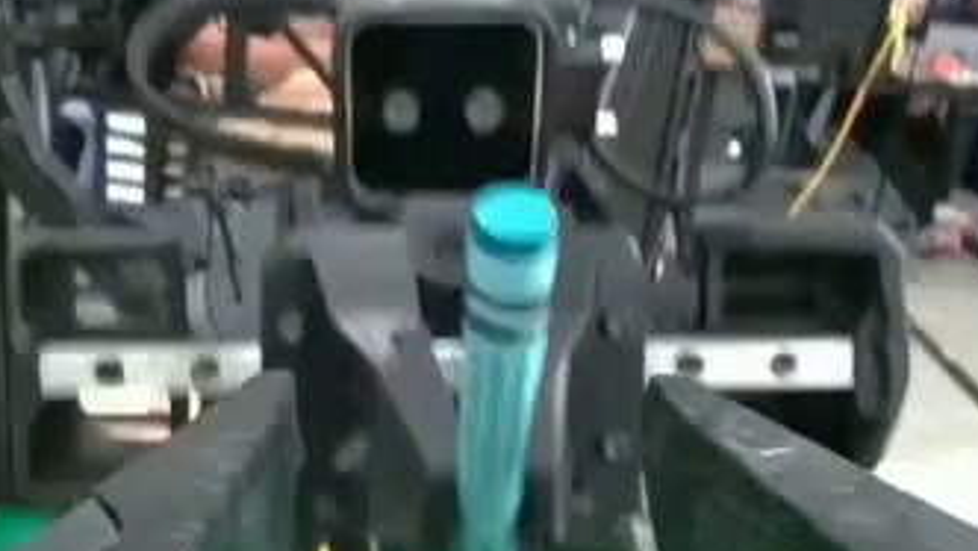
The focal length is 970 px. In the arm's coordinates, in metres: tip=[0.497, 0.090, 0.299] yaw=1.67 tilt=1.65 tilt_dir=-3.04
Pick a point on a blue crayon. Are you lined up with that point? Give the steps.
Blue crayon: at (514, 213)
Going straight down, the gripper lands at: (487, 443)
Gap right in the image ~ -0.002 m
Gap up in the image ~ -0.006 m (measured parallel to the ground, though from here the point appears above the landing spot)
Image right, in the arm's axes = (cos(yaw), sin(yaw)) = (cos(1.67), sin(1.67)) = (-0.099, 0.995)
Image up, in the arm's axes = (-sin(yaw), cos(yaw)) = (-0.995, -0.099)
Move = gap right * image right + gap up * image up = -0.002 * (-0.099, 0.995) + (-0.006) * (-0.995, -0.099) = (0.006, -0.001) m
Goal = tip + move = (0.497, 0.090) + (0.006, -0.001) = (0.503, 0.089) m
Distance to move = sqrt(0.006**2 + (-0.001)**2) = 0.006 m
Lined up (within 0.02 m)? 0.006 < 0.02, so yes
